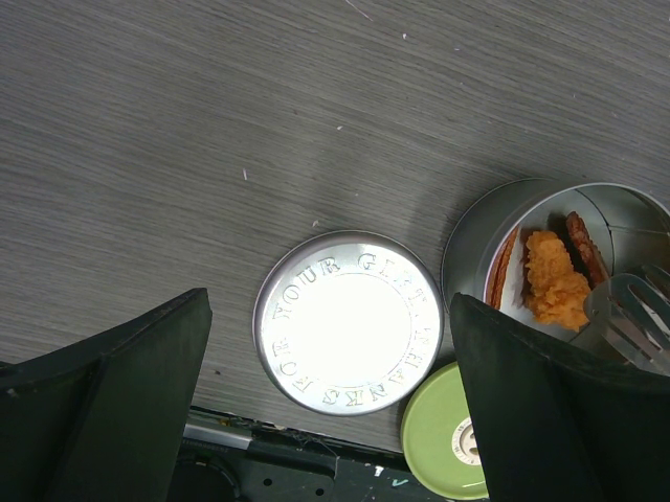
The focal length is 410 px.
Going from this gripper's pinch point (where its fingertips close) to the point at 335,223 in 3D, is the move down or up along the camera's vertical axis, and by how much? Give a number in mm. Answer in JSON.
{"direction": "up", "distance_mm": 37}

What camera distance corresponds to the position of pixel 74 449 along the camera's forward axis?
0.071 m

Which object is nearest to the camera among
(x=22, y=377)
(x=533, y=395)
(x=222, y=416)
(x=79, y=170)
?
(x=22, y=377)

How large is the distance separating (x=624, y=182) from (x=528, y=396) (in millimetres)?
286

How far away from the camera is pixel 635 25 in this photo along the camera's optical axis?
282 millimetres

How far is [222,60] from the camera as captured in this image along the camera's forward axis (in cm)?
24.9

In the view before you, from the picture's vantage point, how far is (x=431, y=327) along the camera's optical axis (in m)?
0.287

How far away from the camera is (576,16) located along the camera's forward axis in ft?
0.902

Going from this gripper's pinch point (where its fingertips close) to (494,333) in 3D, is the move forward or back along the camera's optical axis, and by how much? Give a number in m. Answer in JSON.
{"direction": "back", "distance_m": 0.041}

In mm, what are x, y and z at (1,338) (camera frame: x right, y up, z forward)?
(-215, -55, 261)

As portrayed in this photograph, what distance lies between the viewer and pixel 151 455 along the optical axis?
10.1cm

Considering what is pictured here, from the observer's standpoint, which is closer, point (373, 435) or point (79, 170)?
point (79, 170)

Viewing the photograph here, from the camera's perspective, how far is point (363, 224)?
28.0 cm

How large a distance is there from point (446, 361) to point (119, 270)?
238 mm

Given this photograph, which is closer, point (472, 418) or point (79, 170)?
point (472, 418)

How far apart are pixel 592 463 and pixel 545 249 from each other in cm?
23.4

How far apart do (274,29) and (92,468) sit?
24.9 centimetres

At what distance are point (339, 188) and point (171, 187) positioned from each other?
4.26 inches

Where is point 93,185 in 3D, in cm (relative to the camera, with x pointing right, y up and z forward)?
(-15.0, 4.2, 25.2)

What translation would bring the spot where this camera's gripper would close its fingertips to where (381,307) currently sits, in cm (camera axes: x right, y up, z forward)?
(3.4, -2.1, 12.9)

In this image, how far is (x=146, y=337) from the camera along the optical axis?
0.097m

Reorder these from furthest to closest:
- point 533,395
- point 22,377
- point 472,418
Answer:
point 472,418, point 533,395, point 22,377

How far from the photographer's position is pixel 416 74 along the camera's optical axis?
0.267 meters

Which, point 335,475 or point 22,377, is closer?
point 22,377

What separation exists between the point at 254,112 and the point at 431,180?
0.126 meters

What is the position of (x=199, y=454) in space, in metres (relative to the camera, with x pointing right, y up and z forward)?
(-0.097, -0.144, 0.289)

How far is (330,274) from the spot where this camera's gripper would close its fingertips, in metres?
0.119
